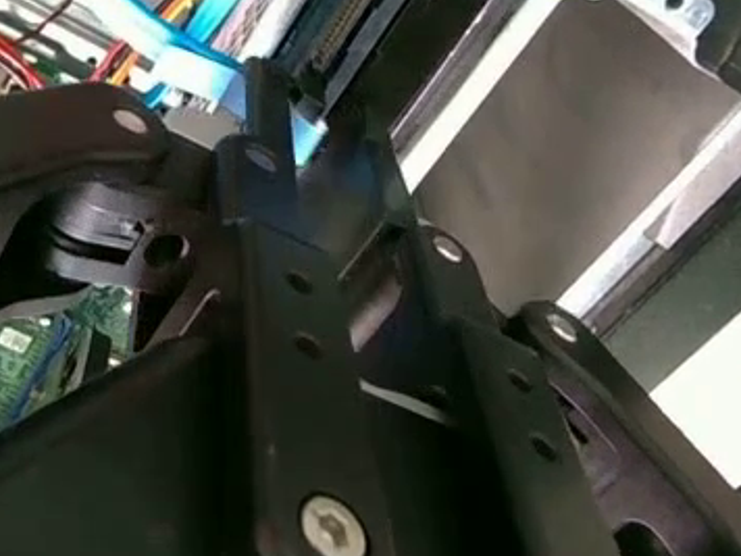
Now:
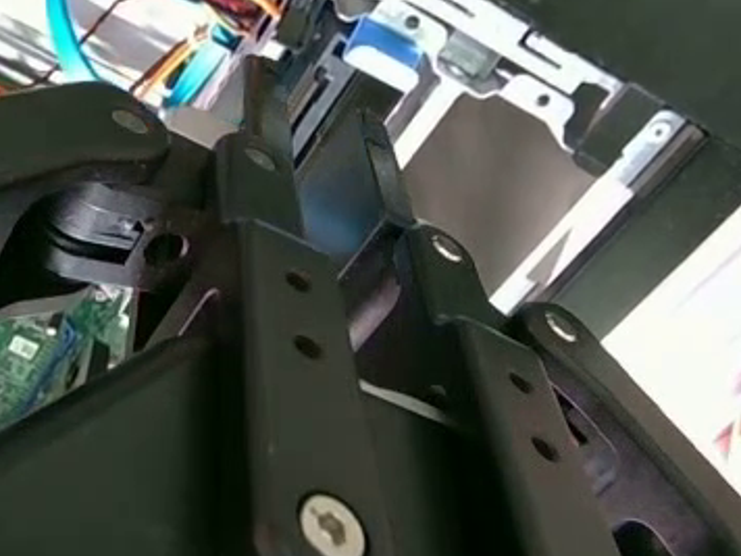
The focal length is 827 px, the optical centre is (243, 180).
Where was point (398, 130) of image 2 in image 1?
[480, 49]
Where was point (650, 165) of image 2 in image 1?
out of view
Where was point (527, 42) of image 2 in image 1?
out of view
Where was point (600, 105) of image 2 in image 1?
out of view
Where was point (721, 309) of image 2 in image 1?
out of view
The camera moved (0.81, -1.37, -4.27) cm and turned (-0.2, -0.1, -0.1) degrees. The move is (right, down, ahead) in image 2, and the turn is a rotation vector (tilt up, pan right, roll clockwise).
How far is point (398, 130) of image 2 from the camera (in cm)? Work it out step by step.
Match in image 1: (480, 49)
Lens distortion: small
Without the rotation = (480, 49) rotated by (0.2, 0.1, 0.1) degrees = (482, 46)
Disparity in x = 482 - 398 = 84 px
Pixels from centre = 482 - 243 = 239 px
Depth = (focal length × move right - pixels from centre × move ahead) / disparity = (827 × 0.81 - 239 × (-4.27)) / 84 = (669.87 - (-1020.53)) / 84 = 1690.4 / 84 = 20.1 cm
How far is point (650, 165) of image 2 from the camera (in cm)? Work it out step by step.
Match in image 1: out of view, so can't triangulate
Estimated depth ≈ 18.1 cm
